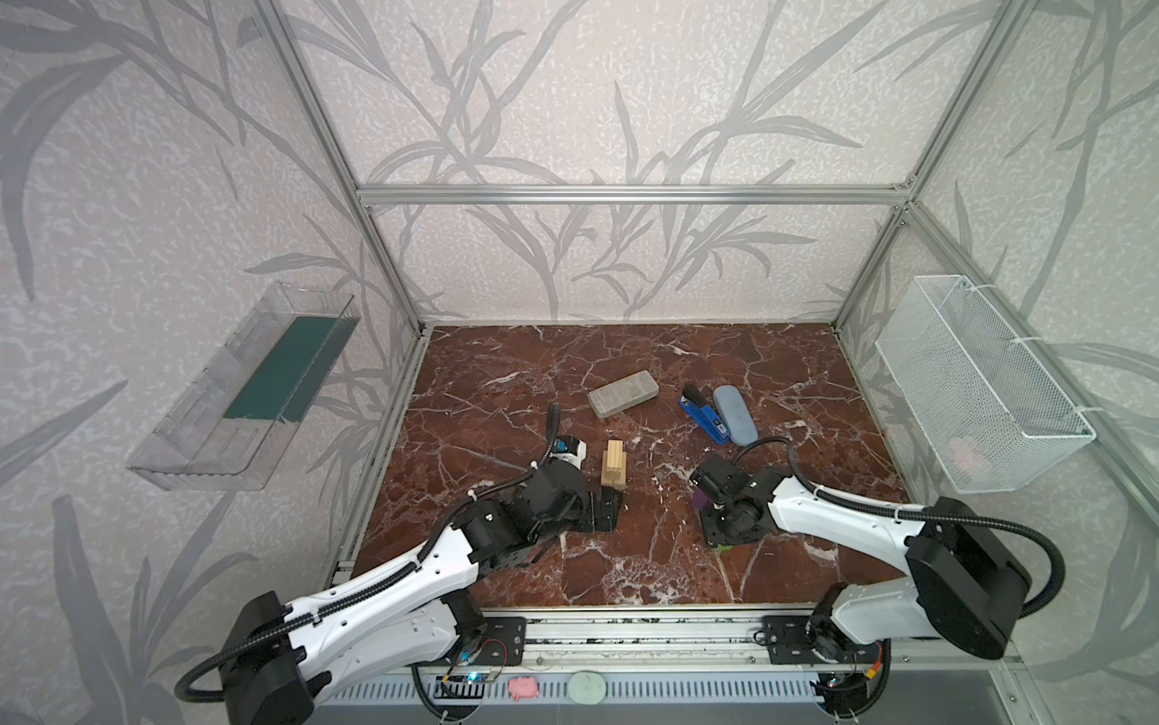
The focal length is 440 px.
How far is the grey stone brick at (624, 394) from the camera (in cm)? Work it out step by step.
Edges: (590, 406), (657, 381)
True size ≈ 17.4 cm
Apparent size = √((657 − 590)² + (406 − 381)²) = 72 px
Depth = focal length × true size ÷ apparent size = 440 × 17.4 ÷ 72 = 106.3 cm
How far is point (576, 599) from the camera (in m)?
0.799
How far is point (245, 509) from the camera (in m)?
0.702
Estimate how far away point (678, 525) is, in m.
0.885
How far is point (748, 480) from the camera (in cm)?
65.3
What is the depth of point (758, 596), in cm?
80.2
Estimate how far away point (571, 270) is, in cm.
115.1
